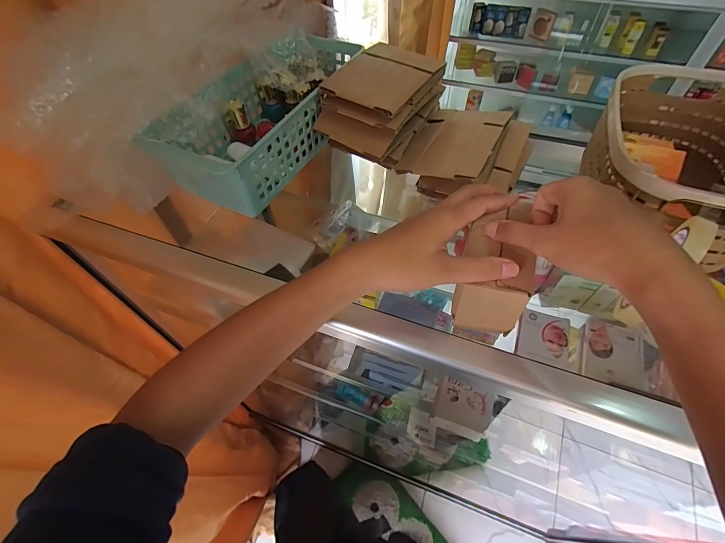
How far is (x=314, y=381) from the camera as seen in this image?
112.1cm

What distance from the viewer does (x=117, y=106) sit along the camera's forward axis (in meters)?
0.380

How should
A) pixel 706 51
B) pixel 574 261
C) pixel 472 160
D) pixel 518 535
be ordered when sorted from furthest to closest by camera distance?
pixel 706 51
pixel 518 535
pixel 472 160
pixel 574 261

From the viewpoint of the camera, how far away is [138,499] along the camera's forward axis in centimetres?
23.6

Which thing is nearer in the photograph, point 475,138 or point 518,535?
point 475,138

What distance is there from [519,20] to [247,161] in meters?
1.641

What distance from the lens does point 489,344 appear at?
543 mm

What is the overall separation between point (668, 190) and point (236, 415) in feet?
3.788

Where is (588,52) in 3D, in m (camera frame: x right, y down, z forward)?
(0.939, -0.911, 1.454)

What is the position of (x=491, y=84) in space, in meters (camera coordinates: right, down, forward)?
(0.616, -0.897, 1.677)

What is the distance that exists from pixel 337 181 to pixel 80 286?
532 millimetres

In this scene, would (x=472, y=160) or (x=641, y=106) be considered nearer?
(x=472, y=160)

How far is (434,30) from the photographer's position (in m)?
1.157

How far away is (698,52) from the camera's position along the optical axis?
1273 millimetres

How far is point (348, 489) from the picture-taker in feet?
3.558

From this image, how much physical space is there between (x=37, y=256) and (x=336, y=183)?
0.563m

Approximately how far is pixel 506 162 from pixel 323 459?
109.2cm

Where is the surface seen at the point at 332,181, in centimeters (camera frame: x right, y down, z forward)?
(-6.9, -21.0, 81.8)

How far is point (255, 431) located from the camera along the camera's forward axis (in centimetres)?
107.6

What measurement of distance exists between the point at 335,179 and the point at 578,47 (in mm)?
1359

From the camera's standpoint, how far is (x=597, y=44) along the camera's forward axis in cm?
142.7

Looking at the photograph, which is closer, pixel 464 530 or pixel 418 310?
pixel 418 310

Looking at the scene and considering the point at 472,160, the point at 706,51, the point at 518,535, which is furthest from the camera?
the point at 706,51
